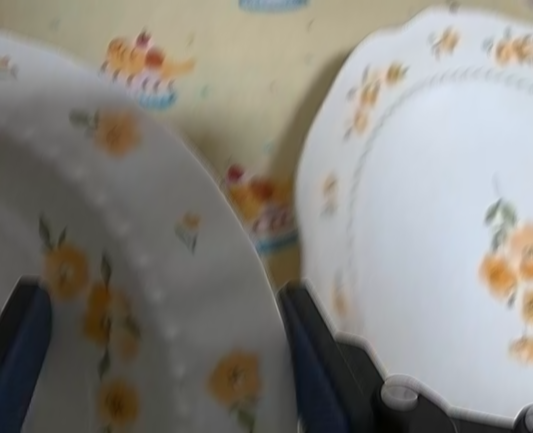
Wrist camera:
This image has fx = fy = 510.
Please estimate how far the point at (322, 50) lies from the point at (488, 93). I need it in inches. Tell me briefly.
Around 3.2 in, point to point.
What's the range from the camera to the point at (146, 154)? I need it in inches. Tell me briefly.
About 4.4 in from the camera.
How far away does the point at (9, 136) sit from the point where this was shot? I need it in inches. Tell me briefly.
Depth: 4.3 in.
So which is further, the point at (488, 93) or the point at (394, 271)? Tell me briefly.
The farther one is the point at (488, 93).
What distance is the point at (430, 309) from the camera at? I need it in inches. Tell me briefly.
About 7.2 in.
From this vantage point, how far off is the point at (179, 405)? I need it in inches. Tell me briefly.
I'd estimate 3.9 in.
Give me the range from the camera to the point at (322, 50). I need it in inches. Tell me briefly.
The depth is 8.8 in.
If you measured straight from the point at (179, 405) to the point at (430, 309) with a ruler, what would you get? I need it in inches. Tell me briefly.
4.5 in or so.
